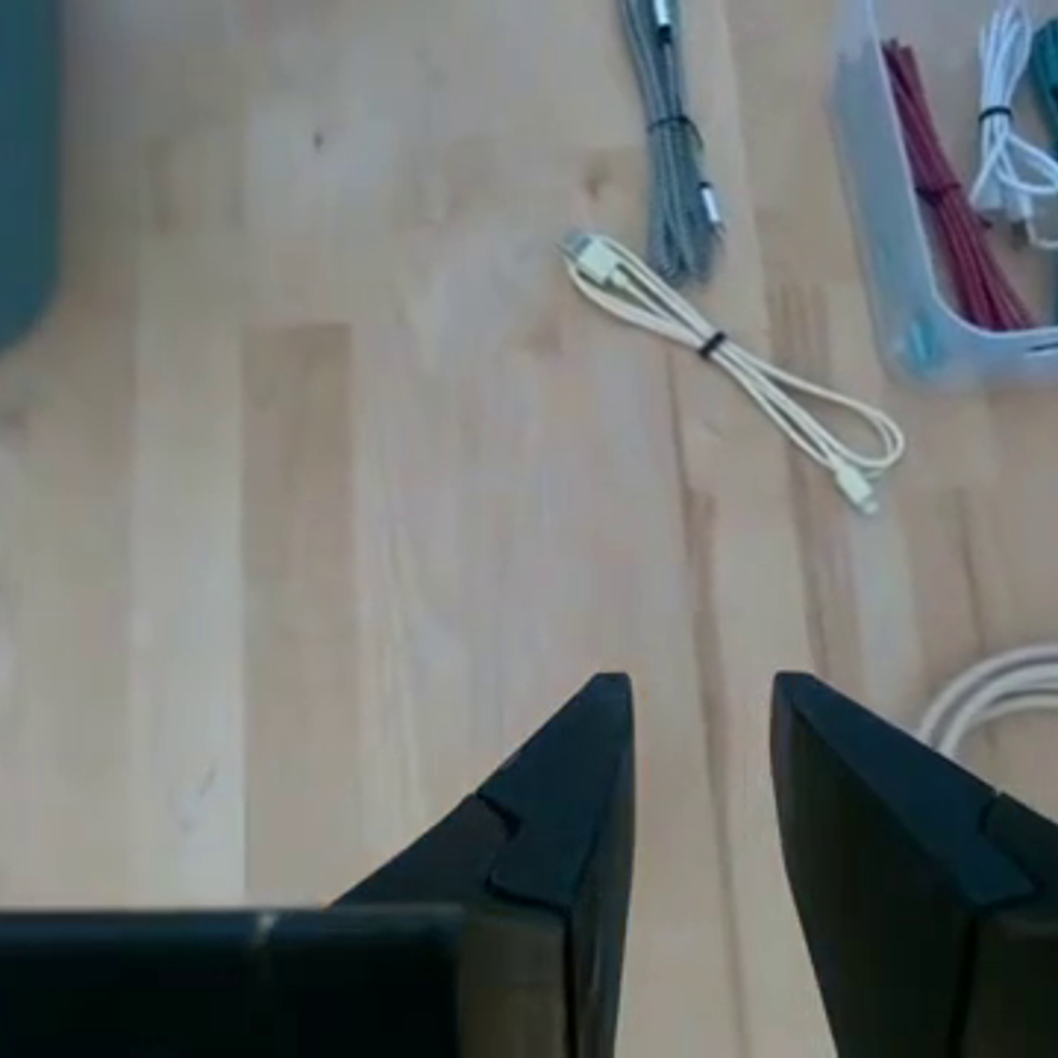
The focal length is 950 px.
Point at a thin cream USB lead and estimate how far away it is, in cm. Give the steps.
Position in the image: (612, 277)
Edges: (578, 232), (884, 471)
Span in pixels = sqrt((884 - 578)**2 + (471 - 232)**2) = 388 px
Real span ~ 17.5 cm
Distance = focal length * real span / span in pixels = 950 * 17.5 / 388 = 42.8 cm
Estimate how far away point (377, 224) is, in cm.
43.8
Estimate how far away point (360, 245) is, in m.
0.43
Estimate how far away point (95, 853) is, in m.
0.38
